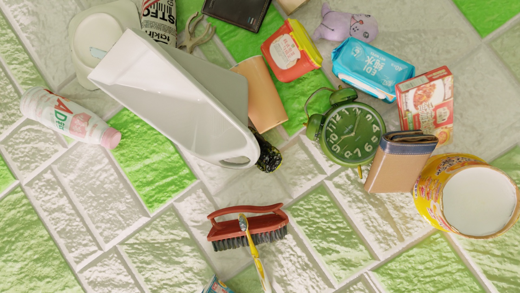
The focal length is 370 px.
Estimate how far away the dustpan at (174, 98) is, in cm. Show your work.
Edges: (93, 68), (260, 152)
Actual span ≈ 30.1 cm
Span in the image = sqrt((260 - 93)^2 + (152 - 68)^2) = 187 px
Distance from the camera = focal length * actual span / span in the image = 370 * 30.1 / 187 = 59.6 cm
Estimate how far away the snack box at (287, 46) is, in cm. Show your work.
Edges: (287, 19), (317, 69)
Actual span ≈ 10.1 cm
Span in the image = sqrt((317 - 287)^2 + (69 - 19)^2) = 58 px
Distance from the camera = focal length * actual span / span in the image = 370 * 10.1 / 58 = 64.4 cm
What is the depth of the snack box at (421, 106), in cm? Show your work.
Edges: (438, 67), (437, 147)
Actual span ≈ 12.4 cm
Span in the image = sqrt((438 - 437)^2 + (147 - 67)^2) = 80 px
Distance from the camera = focal length * actual span / span in the image = 370 * 12.4 / 80 = 57.4 cm
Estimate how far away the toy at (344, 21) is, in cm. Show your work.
Edges: (321, 15), (378, 32)
Actual span ≈ 10.3 cm
Span in the image = sqrt((378 - 321)^2 + (32 - 15)^2) = 59 px
Distance from the camera = focal length * actual span / span in the image = 370 * 10.3 / 59 = 64.6 cm
